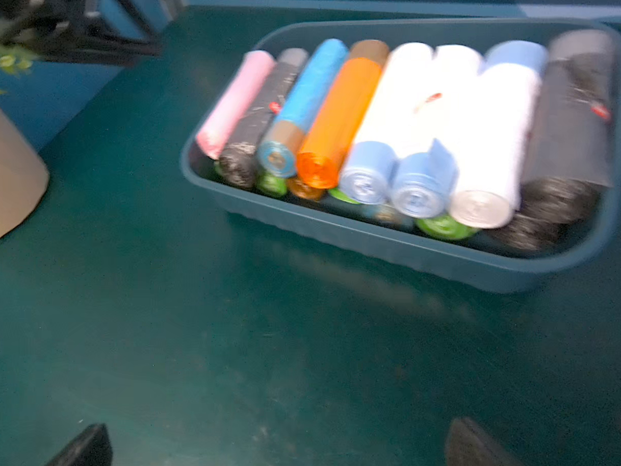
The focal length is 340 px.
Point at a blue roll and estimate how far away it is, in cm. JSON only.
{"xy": [282, 140], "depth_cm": 32.0}
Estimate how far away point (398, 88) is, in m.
0.307
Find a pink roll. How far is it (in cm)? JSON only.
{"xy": [235, 101], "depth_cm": 37.8}
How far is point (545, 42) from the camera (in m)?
0.309
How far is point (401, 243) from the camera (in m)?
0.257
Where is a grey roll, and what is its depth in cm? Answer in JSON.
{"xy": [238, 161], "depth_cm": 34.1}
